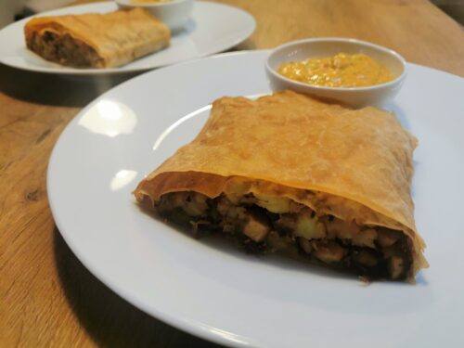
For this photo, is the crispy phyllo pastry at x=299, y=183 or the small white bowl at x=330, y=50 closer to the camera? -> The crispy phyllo pastry sits closer.
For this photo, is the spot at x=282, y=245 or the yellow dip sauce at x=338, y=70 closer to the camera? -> The spot at x=282, y=245 sits closer.
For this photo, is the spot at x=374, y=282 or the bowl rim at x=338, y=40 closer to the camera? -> The spot at x=374, y=282 sits closer.
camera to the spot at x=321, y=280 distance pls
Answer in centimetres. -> 31.0 cm from the camera.
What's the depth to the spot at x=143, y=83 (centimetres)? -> It's about 44.1 cm away.
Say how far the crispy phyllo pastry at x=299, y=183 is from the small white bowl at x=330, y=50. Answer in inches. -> Roughly 6.2 in in a straight line.
